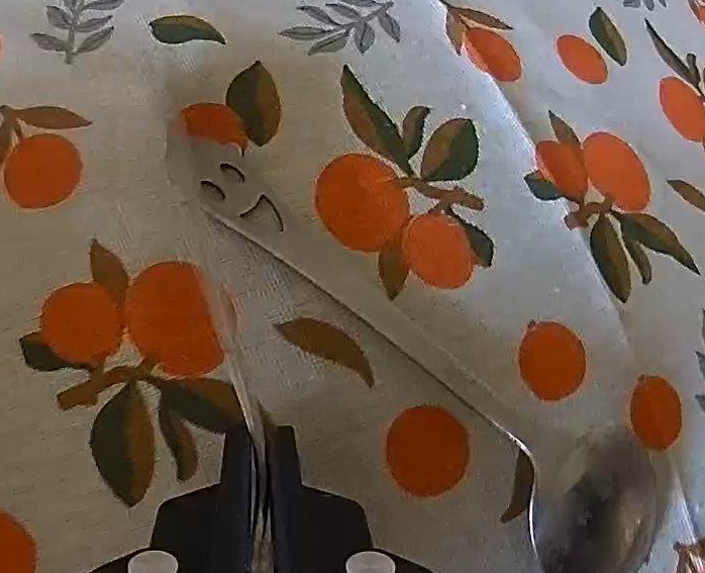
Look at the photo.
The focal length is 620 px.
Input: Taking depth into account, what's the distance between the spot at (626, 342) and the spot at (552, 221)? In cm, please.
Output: About 4.0 centimetres
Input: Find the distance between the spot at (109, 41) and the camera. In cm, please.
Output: About 15.8 centimetres
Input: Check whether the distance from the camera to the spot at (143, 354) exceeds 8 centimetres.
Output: Yes
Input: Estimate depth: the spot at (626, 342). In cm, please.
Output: About 16.4 centimetres
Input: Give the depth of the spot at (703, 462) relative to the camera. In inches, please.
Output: About 6.2 inches
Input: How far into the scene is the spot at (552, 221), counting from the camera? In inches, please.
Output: About 6.7 inches
